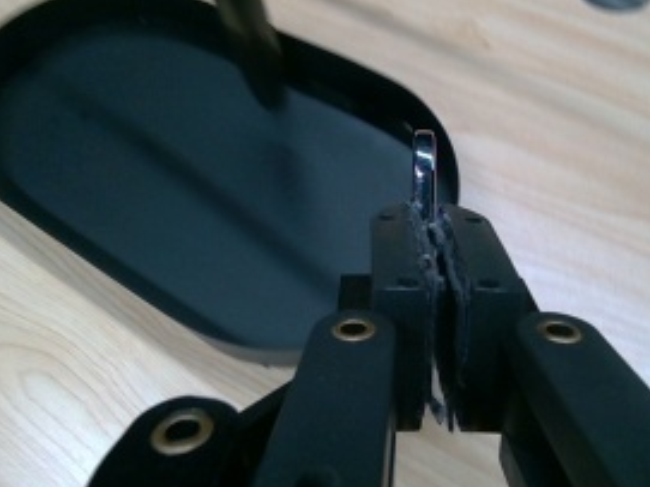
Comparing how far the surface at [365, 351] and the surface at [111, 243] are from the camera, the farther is the surface at [111, 243].
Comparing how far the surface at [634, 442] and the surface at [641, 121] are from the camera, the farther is the surface at [641, 121].
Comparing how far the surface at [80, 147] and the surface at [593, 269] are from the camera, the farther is the surface at [80, 147].
